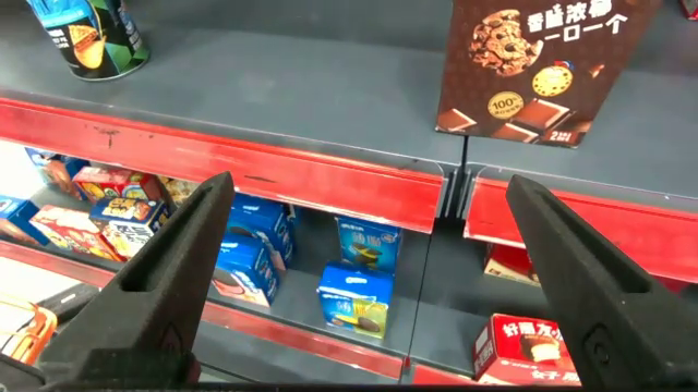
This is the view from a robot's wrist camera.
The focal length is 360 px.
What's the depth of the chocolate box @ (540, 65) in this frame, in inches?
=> 7.6 inches.
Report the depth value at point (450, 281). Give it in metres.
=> 0.606 metres.
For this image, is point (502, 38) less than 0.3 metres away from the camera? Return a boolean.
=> True
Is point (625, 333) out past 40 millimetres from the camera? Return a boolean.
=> True
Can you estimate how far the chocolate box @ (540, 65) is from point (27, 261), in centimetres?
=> 91.0 centimetres.
